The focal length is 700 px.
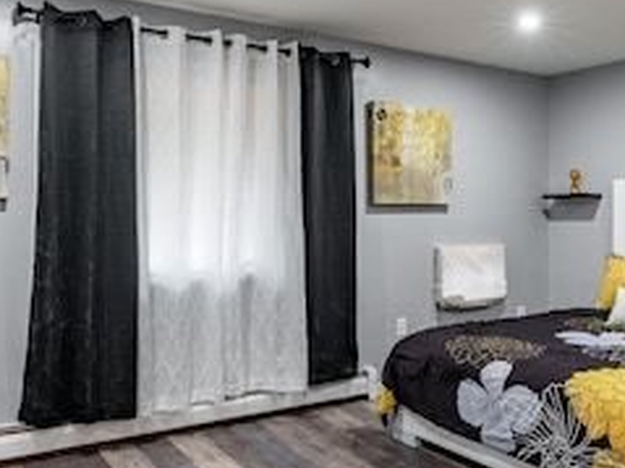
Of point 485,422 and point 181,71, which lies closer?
point 485,422

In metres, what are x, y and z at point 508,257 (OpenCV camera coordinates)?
(1.55, 0.18, 5.32)

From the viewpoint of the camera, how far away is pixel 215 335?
4.06 m

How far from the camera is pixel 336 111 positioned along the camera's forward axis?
4.44 meters

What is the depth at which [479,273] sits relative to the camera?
5006mm

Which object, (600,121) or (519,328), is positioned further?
(600,121)

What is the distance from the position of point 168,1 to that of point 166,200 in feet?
3.57

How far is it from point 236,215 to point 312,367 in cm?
104

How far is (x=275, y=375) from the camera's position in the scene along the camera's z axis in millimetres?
4246

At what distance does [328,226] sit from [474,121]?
1554 mm

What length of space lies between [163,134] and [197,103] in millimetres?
278

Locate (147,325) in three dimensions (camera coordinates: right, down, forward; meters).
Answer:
(-0.84, 0.48, 3.88)

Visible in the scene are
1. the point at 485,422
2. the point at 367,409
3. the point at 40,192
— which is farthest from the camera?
the point at 367,409

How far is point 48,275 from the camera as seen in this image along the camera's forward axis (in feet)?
11.9

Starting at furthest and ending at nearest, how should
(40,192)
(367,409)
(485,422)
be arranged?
1. (367,409)
2. (40,192)
3. (485,422)

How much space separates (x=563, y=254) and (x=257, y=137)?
8.93 ft

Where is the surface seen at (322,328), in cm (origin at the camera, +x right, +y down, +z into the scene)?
(9, 58, 439)

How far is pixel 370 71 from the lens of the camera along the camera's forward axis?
471 centimetres

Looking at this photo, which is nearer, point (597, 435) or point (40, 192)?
point (597, 435)

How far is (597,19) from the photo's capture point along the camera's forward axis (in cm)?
395

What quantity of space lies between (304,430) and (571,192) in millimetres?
2764

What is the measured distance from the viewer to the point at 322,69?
4.40 meters

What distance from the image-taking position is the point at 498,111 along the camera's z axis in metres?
5.28
